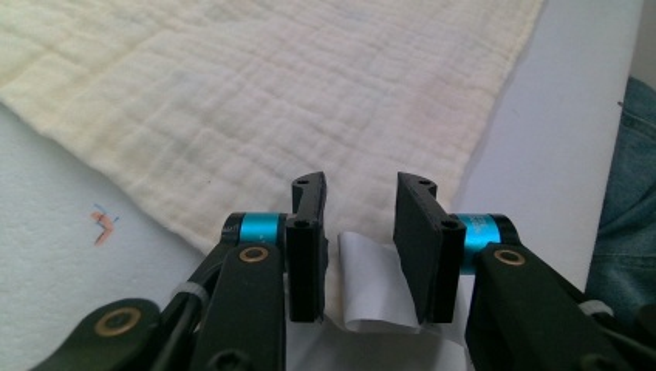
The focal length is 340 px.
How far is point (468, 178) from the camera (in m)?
0.13
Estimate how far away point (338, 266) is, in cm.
9.4
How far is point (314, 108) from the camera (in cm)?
13.6
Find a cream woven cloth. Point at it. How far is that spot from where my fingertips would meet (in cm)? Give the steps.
Where the fingertips would meet: at (356, 207), depth ≈ 11.4 cm
Cream woven cloth: at (212, 96), depth ≈ 13.1 cm
Ahead = object depth - fingertip depth = 13.1 - 11.4 = 1.7 cm
Right of the fingertips ≈ -5.5 cm
Down from the fingertips ≈ -4.2 cm
Total distance = √(ahead² + right² + down²) = √(1.7² + (-5.5)² + (-4.2)²) = 7.1 cm
